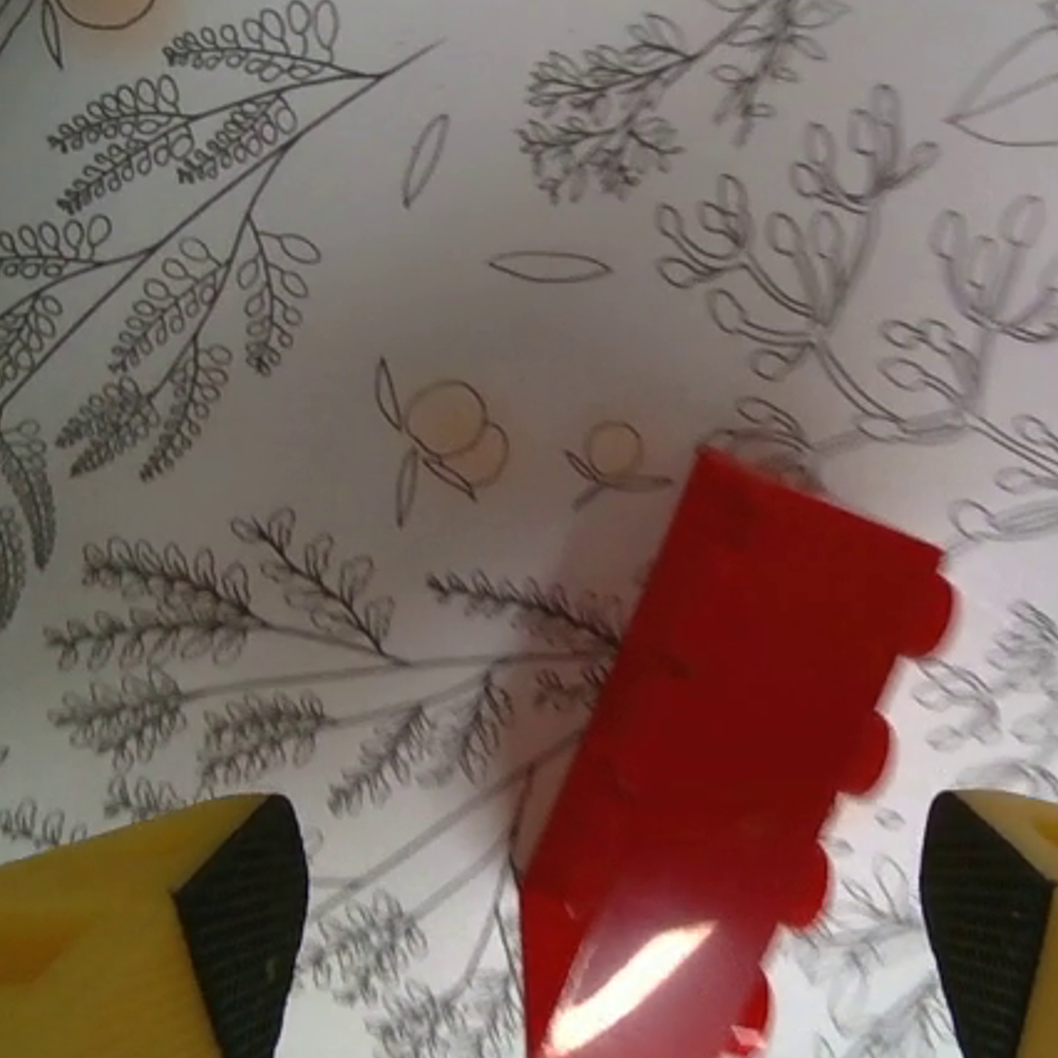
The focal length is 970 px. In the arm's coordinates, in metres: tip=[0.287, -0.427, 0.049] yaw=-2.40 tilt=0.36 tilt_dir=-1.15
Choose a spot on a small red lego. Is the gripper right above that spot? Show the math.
Small red lego: at (736, 756)
Where the gripper would land: (615, 837)
Error right in the picture: about 0.012 m
Error up in the picture: about 0.008 m
Picture right, in the arm's axes = (cos(yaw), sin(yaw)) = (cos(-2.40), sin(-2.40)) = (-0.737, -0.675)
Picture up, in the arm's axes = (-sin(yaw), cos(yaw)) = (0.675, -0.737)
Move = error right * picture right + error up * picture up = 0.012 * (-0.737, -0.675) + 0.008 * (0.675, -0.737) = (-0.003, -0.014) m
Goal = tip + move = (0.287, -0.427) + (-0.003, -0.014) = (0.284, -0.441) m
Distance to move = sqrt((-0.003)^2 + (-0.014)^2) = 0.014 m
Lined up (within 0.02 m)? 0.014 < 0.02, so yes
